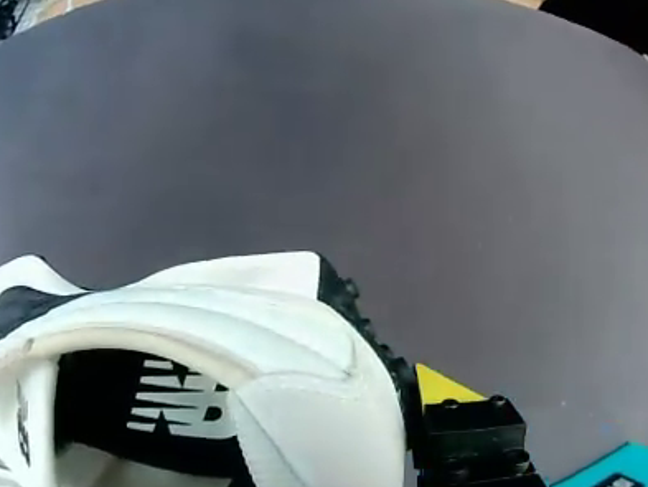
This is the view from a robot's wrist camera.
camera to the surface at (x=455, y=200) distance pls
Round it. ~31 centimeters
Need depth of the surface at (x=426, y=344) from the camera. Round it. ~29 centimeters
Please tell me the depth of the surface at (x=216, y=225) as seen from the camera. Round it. ~29 centimeters
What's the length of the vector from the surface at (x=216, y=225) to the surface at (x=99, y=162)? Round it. ~15 centimeters
